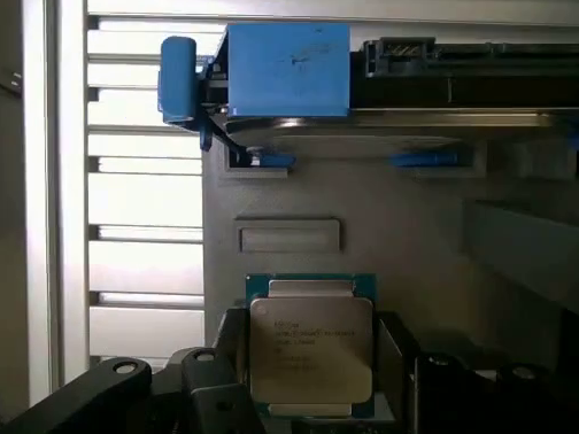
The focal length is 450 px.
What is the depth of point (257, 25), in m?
0.096
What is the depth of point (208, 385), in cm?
9.1
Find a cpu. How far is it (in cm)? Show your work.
Position in the image: (310, 346)
Endpoints: (311, 276), (311, 415)
Size in the image = 415 - 276 = 139 px
Physical size ~ 4.4 cm
Depth = focal length * physical size / size in the image = 450 * 4.4 / 139 = 14.2 cm
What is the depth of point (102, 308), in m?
0.266
